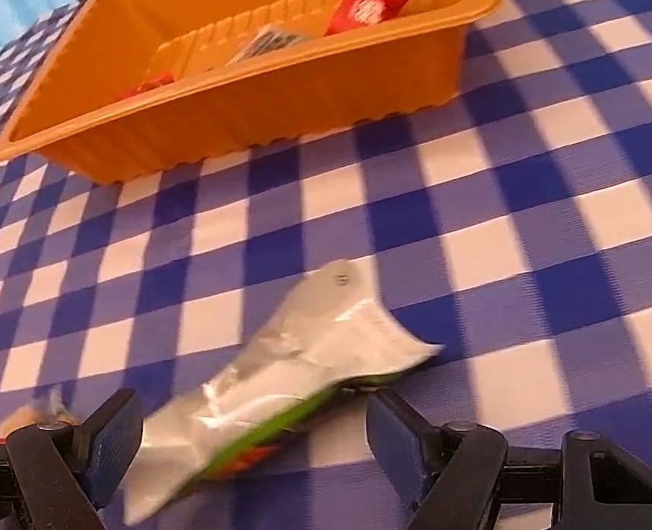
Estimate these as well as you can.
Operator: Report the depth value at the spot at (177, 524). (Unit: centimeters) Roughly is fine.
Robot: Around 18 cm.
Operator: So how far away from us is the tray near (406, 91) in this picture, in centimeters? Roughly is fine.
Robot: About 25 cm.
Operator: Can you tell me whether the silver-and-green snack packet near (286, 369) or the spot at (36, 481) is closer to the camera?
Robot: Looks like the spot at (36, 481).
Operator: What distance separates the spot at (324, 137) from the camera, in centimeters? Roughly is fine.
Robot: About 27 cm.
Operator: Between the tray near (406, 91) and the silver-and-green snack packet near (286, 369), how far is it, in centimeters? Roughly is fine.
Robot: Around 14 cm.
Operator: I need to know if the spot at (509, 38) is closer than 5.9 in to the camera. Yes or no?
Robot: No.
